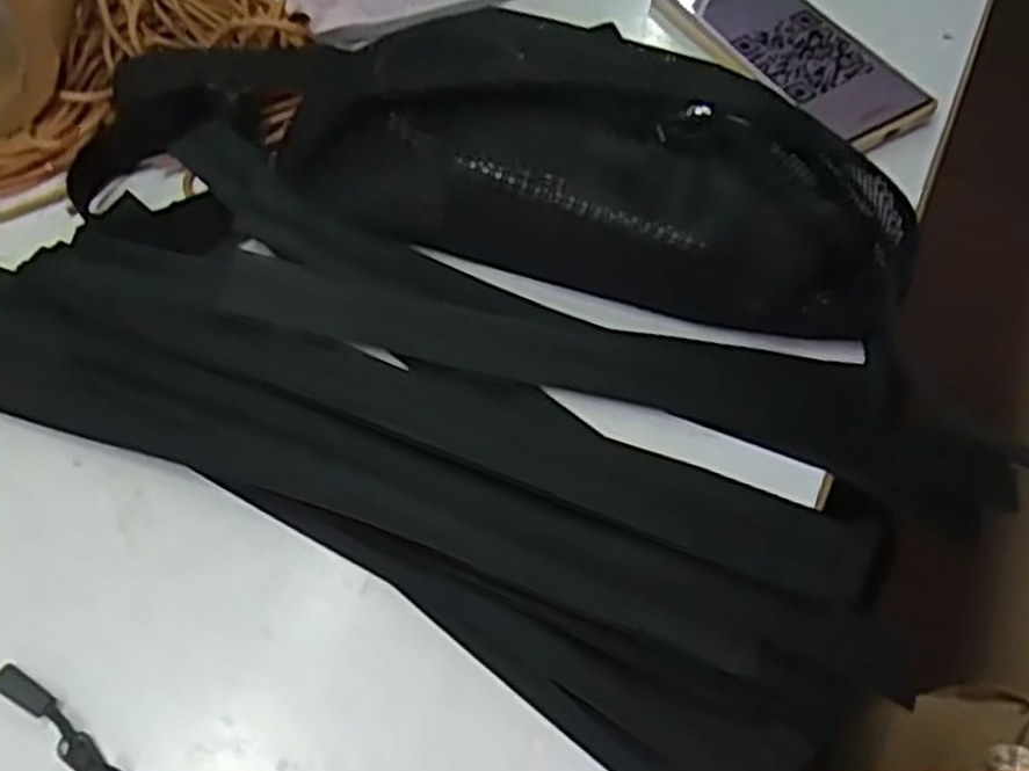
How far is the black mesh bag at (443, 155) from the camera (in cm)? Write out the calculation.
Edges: (116, 74), (915, 224)
True size ≈ 37.2 cm
Size in the image = √((915 − 116)² + (224 − 74)²) = 813 px
Focal length ≈ 930 px
Depth = focal length × true size / size in the image = 930 × 37.2 / 813 = 42.6 cm
